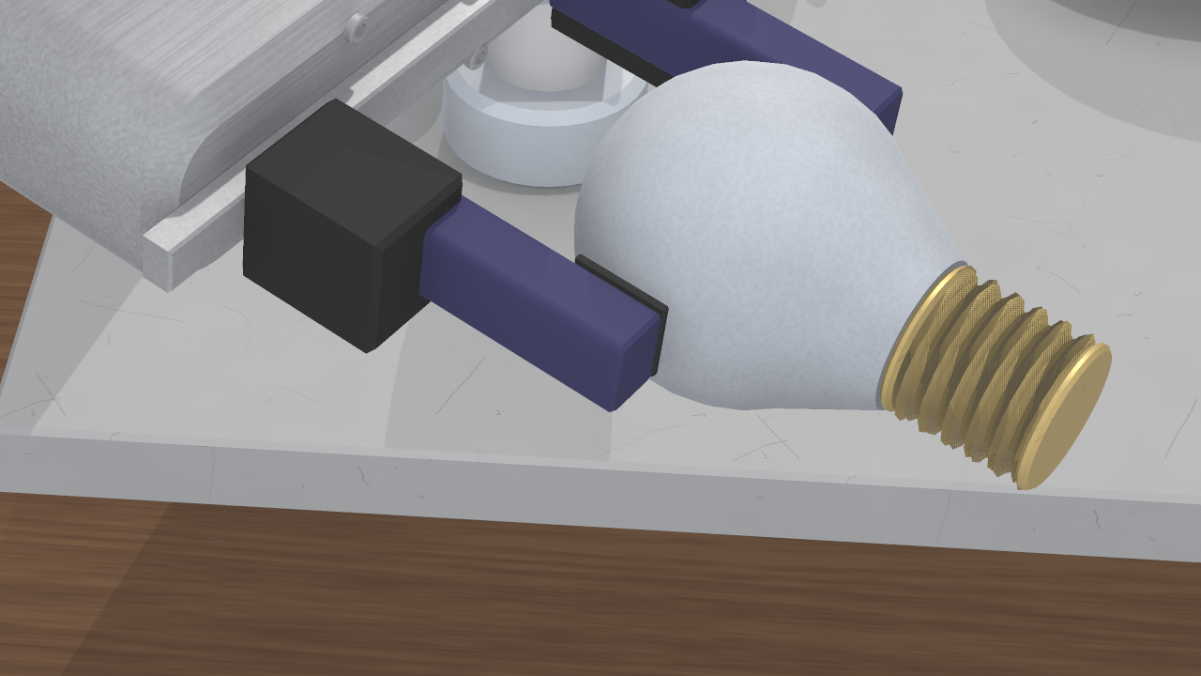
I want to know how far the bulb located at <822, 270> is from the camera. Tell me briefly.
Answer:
Depth: 44.4 centimeters.
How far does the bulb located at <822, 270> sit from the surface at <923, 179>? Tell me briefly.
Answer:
Around 67.9 centimeters.
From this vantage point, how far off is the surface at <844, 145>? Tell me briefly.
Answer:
About 45.0 centimeters from the camera.
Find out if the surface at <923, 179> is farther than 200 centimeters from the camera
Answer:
No
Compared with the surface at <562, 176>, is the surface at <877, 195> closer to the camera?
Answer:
Yes
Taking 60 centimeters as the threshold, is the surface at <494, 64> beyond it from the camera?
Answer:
Yes
